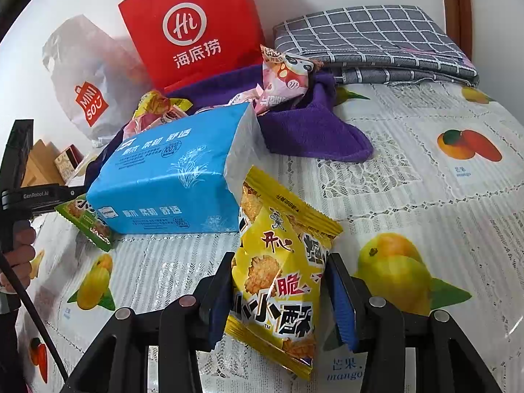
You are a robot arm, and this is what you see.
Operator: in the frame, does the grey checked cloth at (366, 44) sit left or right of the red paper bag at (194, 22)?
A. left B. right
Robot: B.
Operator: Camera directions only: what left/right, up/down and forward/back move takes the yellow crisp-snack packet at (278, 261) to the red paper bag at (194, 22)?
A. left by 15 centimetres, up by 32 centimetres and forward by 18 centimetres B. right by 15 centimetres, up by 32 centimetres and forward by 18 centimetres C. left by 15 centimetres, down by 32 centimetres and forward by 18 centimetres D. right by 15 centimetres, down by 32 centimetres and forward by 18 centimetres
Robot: A.
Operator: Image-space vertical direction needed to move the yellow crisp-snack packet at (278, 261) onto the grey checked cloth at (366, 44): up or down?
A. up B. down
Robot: A.
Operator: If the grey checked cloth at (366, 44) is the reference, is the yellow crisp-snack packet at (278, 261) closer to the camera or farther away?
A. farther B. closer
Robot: B.
